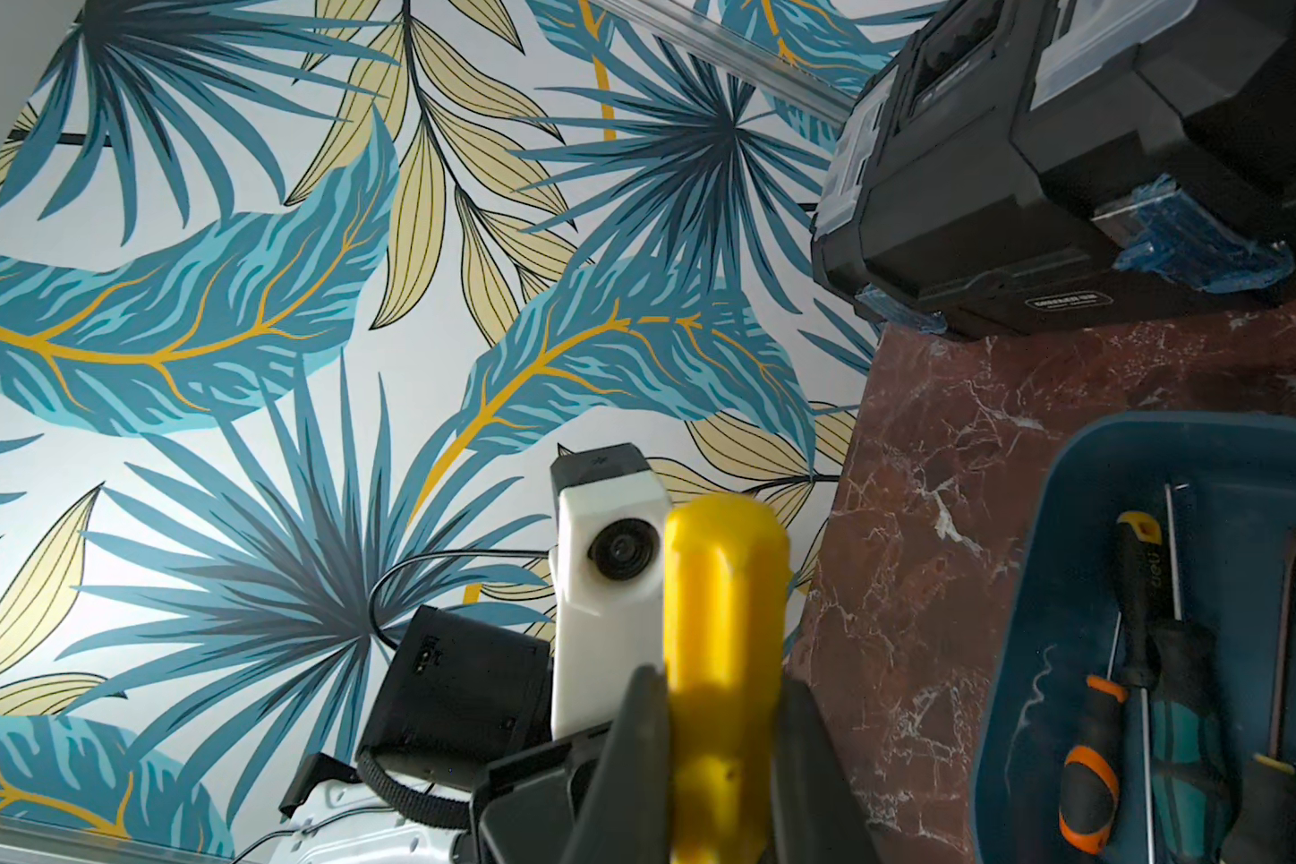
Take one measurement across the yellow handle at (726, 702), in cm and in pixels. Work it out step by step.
Real size ≈ 1.4 cm
Edges: (669, 702), (776, 703)
Size in the image = √((776 - 669)² + (703 - 702)²) = 107 px
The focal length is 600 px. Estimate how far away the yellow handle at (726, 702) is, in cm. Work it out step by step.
Distance = focal length · real size / size in the image = 600 · 1.4 / 107 = 7.9 cm
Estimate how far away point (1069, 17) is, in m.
0.283
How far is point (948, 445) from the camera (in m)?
0.568
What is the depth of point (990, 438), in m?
0.516
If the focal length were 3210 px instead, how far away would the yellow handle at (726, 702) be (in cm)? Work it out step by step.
Distance = focal length · real size / size in the image = 3210 · 1.4 / 107 = 42.0 cm
